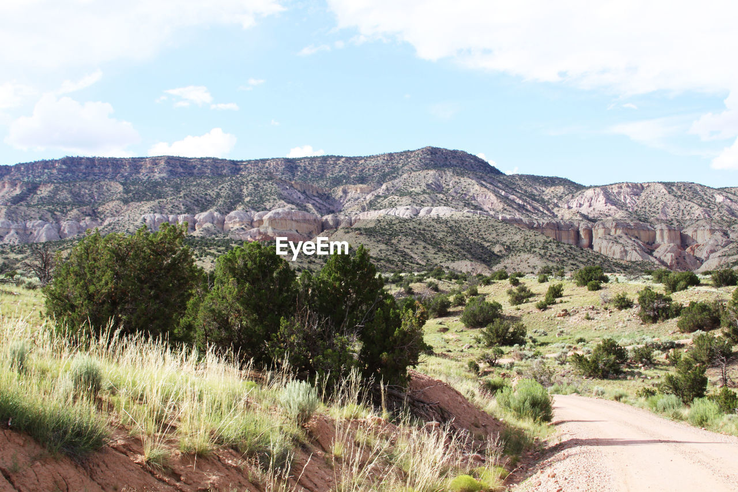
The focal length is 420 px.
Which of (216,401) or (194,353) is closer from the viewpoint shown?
(216,401)

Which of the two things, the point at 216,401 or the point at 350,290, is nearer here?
the point at 216,401

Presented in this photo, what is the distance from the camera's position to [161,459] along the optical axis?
138 inches

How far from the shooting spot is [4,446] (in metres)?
2.82

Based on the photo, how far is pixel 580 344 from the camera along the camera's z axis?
2252 cm

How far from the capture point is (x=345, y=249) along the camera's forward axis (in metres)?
9.12

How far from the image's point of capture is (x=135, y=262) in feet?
26.2

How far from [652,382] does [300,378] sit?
14.9m

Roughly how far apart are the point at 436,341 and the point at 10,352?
25.3m

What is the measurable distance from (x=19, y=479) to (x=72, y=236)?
8237 cm

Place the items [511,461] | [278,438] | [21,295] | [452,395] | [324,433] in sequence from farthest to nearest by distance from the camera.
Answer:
[21,295] → [452,395] → [511,461] → [324,433] → [278,438]

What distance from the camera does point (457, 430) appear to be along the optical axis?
7.70 metres

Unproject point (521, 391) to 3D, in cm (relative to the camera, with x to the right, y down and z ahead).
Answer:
(396, 377, 1104)

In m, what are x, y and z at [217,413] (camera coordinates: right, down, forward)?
(-1.53, 1.69, 4.27)

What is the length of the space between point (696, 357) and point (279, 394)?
17146 mm

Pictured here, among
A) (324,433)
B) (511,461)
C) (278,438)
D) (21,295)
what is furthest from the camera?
(21,295)

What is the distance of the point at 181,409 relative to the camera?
4.11 meters

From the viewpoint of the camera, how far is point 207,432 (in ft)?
12.7

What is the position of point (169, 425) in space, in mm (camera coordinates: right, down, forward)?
(-1782, 1600, 3791)

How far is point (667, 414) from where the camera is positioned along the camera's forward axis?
1165 centimetres

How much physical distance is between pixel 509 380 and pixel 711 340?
7.43 m

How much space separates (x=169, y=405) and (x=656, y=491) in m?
5.88

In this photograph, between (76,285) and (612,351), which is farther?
(612,351)
